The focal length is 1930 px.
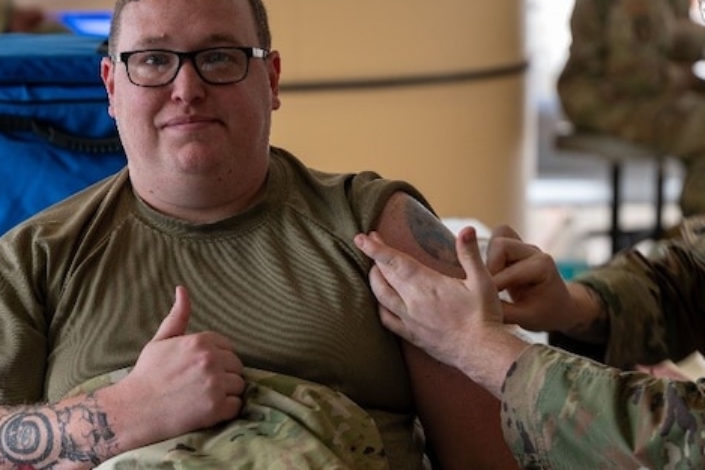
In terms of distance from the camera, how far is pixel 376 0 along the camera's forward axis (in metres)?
5.69

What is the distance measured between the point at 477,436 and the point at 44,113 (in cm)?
96

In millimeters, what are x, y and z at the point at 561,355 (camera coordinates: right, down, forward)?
(192, 111, 1771)

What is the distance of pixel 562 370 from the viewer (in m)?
1.75

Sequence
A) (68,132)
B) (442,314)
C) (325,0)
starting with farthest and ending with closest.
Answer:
1. (325,0)
2. (68,132)
3. (442,314)

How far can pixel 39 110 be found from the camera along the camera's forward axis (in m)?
2.74

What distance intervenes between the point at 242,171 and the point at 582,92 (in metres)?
4.48

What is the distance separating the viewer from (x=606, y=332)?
84.7 inches

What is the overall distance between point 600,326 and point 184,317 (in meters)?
0.48

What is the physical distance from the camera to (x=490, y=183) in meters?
6.18

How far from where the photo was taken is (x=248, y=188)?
7.05 feet

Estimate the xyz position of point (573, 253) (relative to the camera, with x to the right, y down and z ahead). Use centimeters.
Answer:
(79, 6, 688)

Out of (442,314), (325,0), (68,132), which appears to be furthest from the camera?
(325,0)

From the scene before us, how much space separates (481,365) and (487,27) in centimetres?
428

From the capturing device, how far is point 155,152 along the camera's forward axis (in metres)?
2.12

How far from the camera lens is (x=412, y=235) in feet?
6.98

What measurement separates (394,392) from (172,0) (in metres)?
0.49

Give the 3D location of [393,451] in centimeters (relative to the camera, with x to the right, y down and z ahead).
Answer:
(4, 23, 204)

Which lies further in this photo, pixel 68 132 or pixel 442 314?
pixel 68 132

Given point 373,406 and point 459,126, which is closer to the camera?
point 373,406

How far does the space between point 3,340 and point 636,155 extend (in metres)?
4.59

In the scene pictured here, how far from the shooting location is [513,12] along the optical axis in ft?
20.3

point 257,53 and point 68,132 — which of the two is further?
point 68,132
